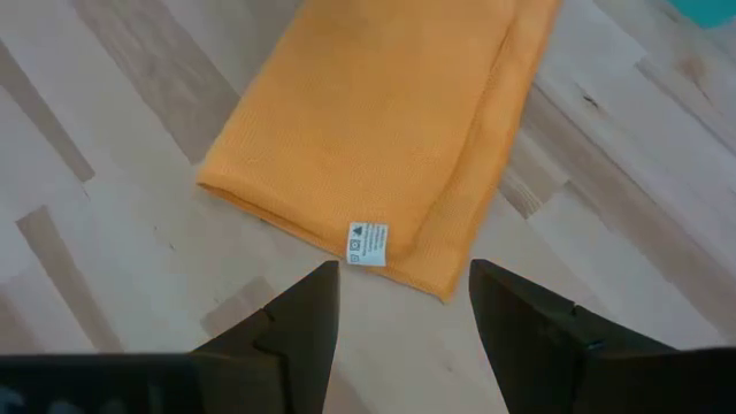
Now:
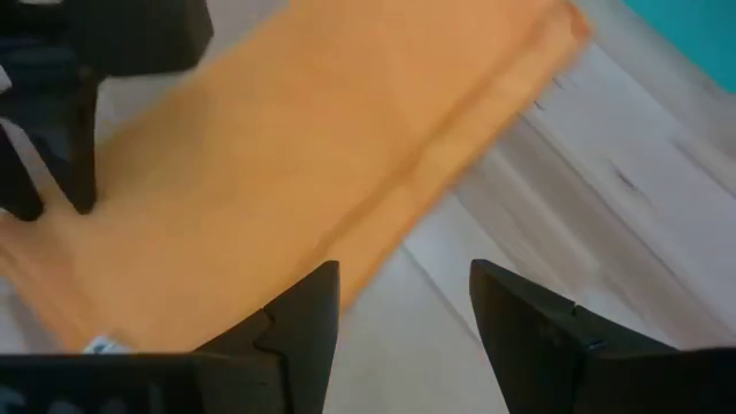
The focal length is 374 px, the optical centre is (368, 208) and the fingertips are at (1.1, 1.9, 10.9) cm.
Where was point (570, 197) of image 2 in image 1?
[542, 119]
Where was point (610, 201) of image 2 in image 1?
[577, 122]
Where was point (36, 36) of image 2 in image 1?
out of view
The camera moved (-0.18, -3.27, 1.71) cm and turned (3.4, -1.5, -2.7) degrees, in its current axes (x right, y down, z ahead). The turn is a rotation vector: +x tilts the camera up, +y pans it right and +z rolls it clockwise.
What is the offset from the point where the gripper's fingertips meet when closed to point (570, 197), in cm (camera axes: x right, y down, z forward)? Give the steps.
Same point in image 1: (542, 119)
Lens distortion: small
With the camera's turn undone = (542, 119) rotated by (-3.4, 1.5, 2.7) degrees = (555, 150)
Shift in y = 150 − 197 = -47 px
Pixels from centre = 150 − 208 = -58 px
Depth = (focal length × move down − pixels from centre × move ahead) / shift = (374 × (-3.27) − (-58) × 1.71) / (-47) = (-1222.98 − (-99.18)) / (-47) = -1123.8 / (-47) = 23.9 cm
Right of the camera = (x − centre x) × depth / focal length = (570 − 368) × 23.9 / 374 = 12.9 cm
Down from the camera = (y − centre y) × depth / focal length = (197 − 208) × 23.9 / 374 = -0.7 cm
Offset = (right, down, depth) − fingertips = (12.9, -0.7, 23.9) − (1.1, 1.9, 10.9) = (11.8, -2.6, 13.0) cm
Between the fingers? no
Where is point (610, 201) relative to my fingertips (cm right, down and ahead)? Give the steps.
Same point in image 1: (577, 122)
Lens distortion: small
With the camera's turn undone = (577, 122) rotated by (-3.4, 1.5, 2.7) degrees = (591, 154)
Shift in y = 154 − 201 = -47 px
Pixels from centre = 154 − 208 = -54 px
Depth = (focal length × move down − pixels from centre × move ahead) / shift = (374 × (-3.27) − (-54) × 1.71) / (-47) = (-1222.98 − (-92.34)) / (-47) = -1130.64 / (-47) = 24.1 cm
Right of the camera ≈ 15.8 cm
Down from the camera ≈ -0.4 cm
Offset = (right, down, depth) − fingertips = (15.8, -0.4, 24.1) − (1.1, 1.9, 10.9) = (14.7, -2.3, 13.2) cm
Between the fingers? no
